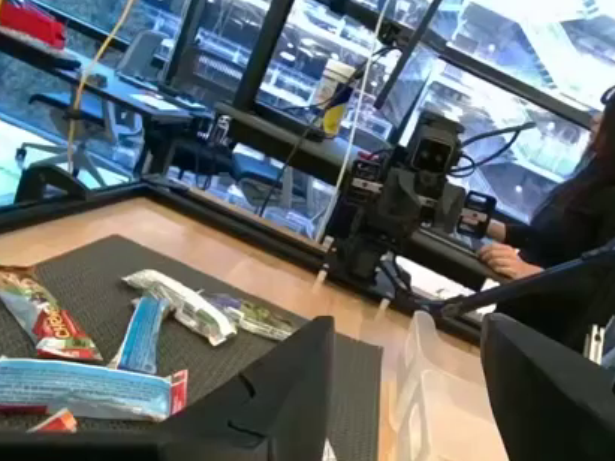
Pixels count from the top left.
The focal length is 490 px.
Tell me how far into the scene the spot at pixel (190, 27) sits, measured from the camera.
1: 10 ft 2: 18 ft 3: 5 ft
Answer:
1
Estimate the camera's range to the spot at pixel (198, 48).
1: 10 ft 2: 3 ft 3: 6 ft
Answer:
1
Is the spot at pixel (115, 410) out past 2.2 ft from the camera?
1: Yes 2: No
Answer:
2
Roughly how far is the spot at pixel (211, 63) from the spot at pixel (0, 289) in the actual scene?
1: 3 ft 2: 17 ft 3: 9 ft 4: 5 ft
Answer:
3
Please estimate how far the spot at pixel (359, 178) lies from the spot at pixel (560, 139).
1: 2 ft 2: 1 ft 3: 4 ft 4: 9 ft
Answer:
4
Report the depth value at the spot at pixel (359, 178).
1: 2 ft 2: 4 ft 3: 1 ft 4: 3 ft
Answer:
1
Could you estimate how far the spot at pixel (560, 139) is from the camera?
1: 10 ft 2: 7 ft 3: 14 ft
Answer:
1
